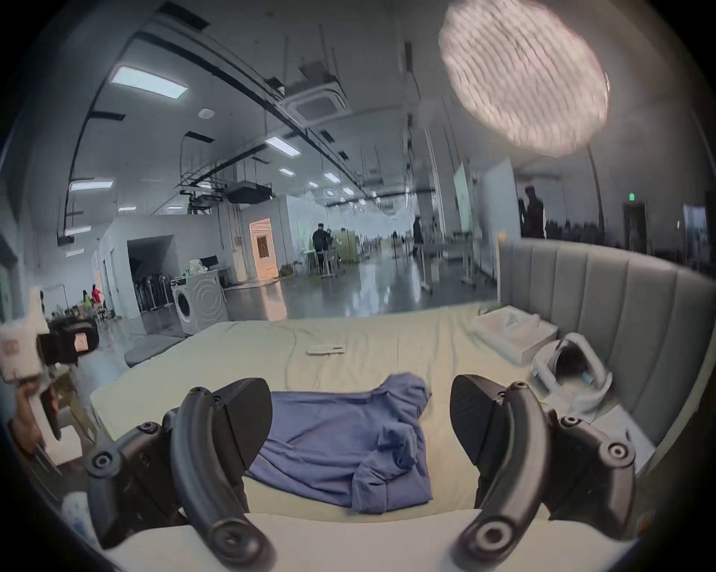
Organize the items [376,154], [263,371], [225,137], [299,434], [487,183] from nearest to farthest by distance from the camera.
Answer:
[299,434], [263,371], [487,183], [225,137], [376,154]

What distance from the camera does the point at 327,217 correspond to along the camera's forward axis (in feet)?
24.17

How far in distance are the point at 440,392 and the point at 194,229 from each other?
8.38 metres

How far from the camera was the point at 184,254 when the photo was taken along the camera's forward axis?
5479mm

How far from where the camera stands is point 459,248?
125.72 inches

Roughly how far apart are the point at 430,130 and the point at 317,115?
3.79 m

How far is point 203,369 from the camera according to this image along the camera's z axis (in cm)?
73.1

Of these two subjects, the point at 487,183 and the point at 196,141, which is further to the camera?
the point at 196,141

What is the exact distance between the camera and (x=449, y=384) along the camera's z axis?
53.9 centimetres

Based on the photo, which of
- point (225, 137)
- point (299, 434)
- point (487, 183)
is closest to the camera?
point (299, 434)

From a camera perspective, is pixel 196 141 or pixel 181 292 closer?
pixel 181 292

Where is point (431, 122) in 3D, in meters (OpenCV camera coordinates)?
(1.805, -4.035, 4.004)

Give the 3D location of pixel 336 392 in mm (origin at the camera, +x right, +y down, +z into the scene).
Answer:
(-65, 319, 585)

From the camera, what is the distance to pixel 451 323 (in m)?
0.94

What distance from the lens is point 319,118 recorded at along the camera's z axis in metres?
3.04

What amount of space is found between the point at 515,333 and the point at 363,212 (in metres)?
7.22

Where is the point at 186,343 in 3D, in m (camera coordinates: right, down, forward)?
(-1.109, 0.368, 1.049)

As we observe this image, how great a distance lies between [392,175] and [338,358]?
7.46 m

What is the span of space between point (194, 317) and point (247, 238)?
5.85 meters

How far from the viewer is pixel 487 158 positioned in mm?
4838

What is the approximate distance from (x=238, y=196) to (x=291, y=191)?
1979mm

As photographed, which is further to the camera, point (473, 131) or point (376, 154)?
point (376, 154)

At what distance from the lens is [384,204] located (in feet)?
23.18
